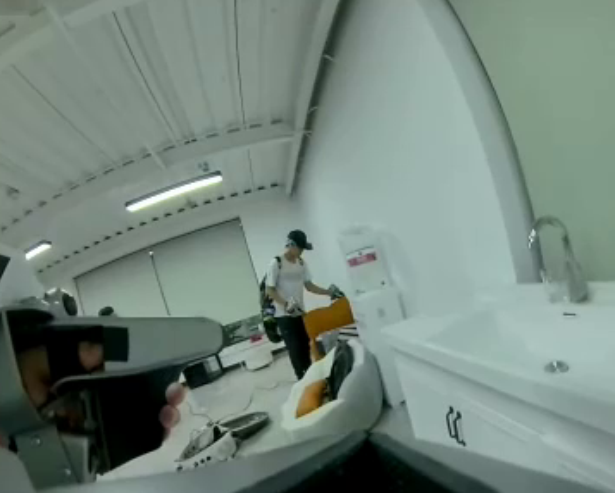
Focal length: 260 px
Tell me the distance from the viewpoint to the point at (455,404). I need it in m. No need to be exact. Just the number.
0.5
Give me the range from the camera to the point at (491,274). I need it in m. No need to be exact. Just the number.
0.9
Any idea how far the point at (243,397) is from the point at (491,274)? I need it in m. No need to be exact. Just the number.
3.0
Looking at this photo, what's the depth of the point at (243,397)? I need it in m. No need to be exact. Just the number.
2.9
